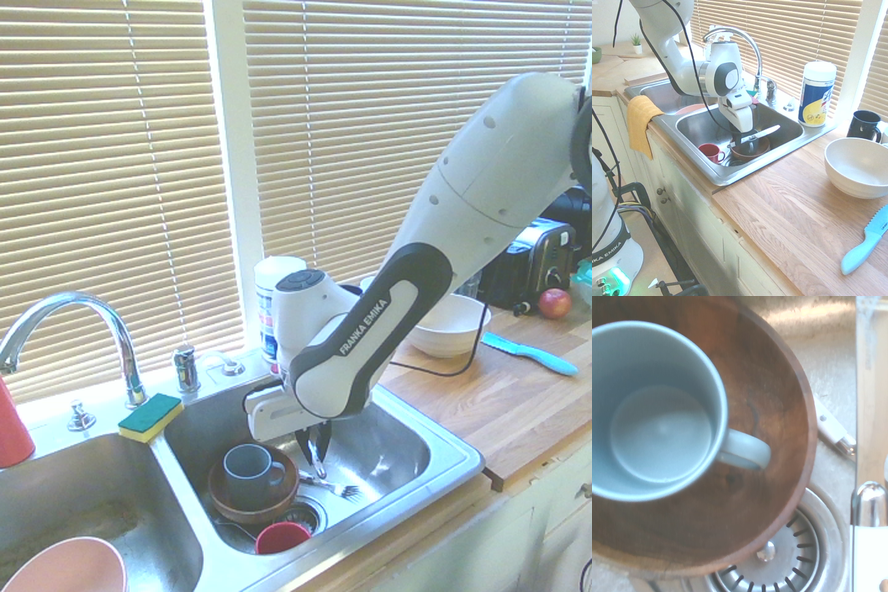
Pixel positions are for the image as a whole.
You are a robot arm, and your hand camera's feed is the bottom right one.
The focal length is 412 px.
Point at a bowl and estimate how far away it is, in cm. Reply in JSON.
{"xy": [780, 473], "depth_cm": 28.3}
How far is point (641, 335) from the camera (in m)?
0.22
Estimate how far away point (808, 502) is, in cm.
29.8
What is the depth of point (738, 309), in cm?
26.2
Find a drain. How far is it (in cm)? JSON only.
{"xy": [765, 576], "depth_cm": 29.6}
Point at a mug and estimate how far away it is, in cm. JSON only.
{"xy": [642, 413], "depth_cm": 28.3}
